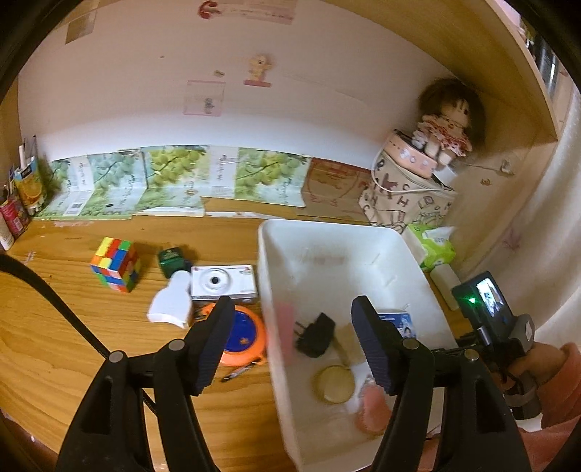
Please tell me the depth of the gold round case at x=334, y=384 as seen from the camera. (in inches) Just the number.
9.4

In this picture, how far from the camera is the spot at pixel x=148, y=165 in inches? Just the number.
15.3

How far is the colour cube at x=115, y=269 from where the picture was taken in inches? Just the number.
8.8

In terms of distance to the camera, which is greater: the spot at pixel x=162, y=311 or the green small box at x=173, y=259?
green small box at x=173, y=259

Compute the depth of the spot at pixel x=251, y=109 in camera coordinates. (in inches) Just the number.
14.4

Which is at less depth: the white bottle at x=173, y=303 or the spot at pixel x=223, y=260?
white bottle at x=173, y=303

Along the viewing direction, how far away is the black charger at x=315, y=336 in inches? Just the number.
10.7

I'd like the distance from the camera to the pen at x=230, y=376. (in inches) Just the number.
9.0

